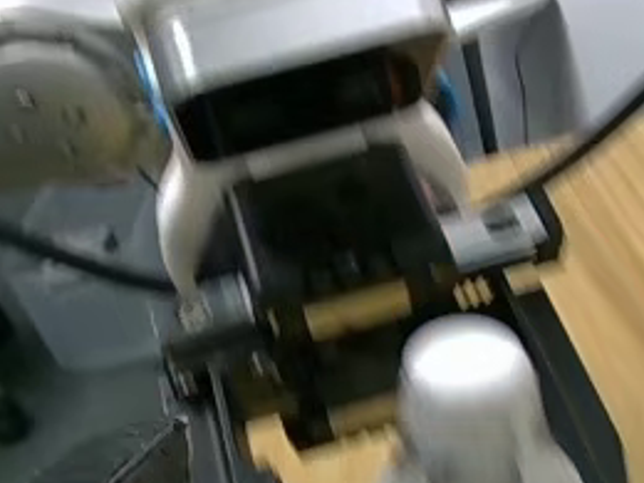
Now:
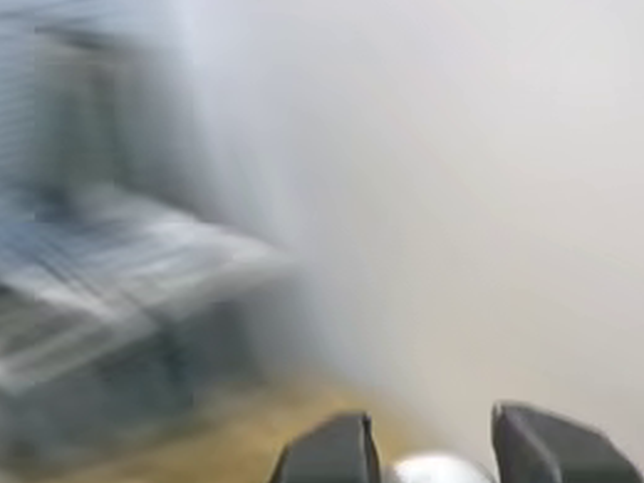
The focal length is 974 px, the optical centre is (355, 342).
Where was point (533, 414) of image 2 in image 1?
on the gripper
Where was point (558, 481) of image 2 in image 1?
on the gripper
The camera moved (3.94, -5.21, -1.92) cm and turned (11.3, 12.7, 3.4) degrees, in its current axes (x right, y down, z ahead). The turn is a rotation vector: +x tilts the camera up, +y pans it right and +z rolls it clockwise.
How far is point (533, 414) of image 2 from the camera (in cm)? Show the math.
Same point in image 1: it moves with the camera, so can't triangulate
Depth by eye ≈ 9.8 cm
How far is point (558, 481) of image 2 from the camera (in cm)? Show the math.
Same point in image 1: it moves with the camera, so can't triangulate
Depth by eye ≈ 8.0 cm
